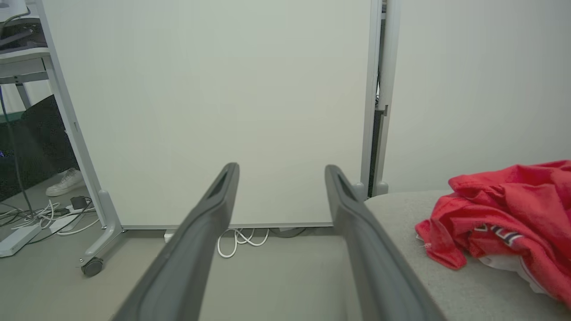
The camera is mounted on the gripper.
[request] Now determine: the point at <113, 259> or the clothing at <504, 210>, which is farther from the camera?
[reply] The point at <113, 259>
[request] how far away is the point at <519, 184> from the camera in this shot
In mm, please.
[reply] Roughly 252 mm
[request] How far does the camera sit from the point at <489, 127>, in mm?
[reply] Roughly 645 mm
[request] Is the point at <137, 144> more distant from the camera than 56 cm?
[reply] Yes
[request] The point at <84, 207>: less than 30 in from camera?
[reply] No
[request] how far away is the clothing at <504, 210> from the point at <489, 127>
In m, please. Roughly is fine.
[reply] Roughly 0.57 m
